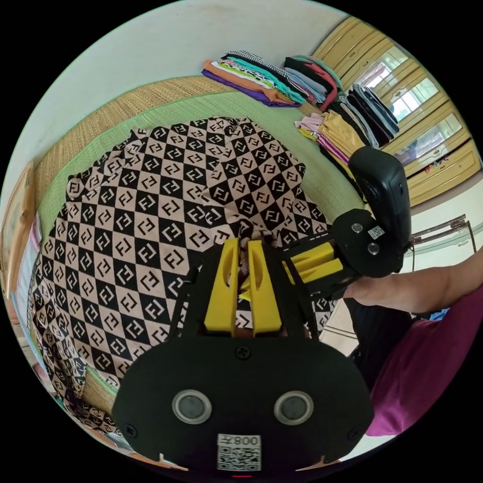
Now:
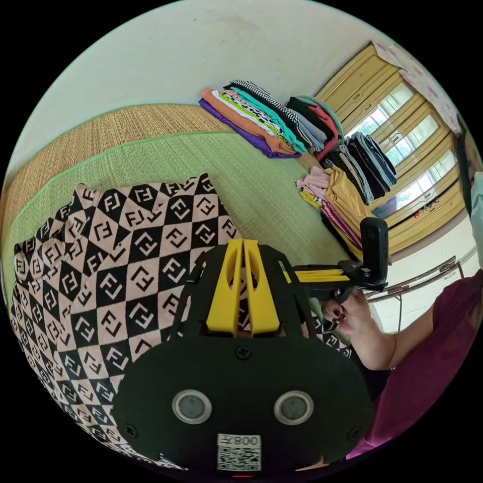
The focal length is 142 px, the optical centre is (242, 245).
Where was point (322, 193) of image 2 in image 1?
[316, 128]
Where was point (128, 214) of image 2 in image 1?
[172, 138]
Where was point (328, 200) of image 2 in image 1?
[321, 132]
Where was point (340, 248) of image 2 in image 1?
[339, 173]
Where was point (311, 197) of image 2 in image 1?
[308, 133]
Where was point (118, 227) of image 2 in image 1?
[167, 144]
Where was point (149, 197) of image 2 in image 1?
[184, 130]
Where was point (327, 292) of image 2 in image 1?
moved
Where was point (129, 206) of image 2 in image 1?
[172, 134]
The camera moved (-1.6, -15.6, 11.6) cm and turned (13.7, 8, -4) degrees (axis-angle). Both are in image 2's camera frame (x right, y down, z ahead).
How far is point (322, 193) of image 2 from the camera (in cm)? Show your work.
In image 1: (316, 128)
Lens distortion: too large to triangulate
Depth by eye: about 41.7 cm
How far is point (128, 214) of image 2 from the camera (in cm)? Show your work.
In image 1: (172, 138)
Lens distortion: too large to triangulate
Depth by eye: about 17.1 cm
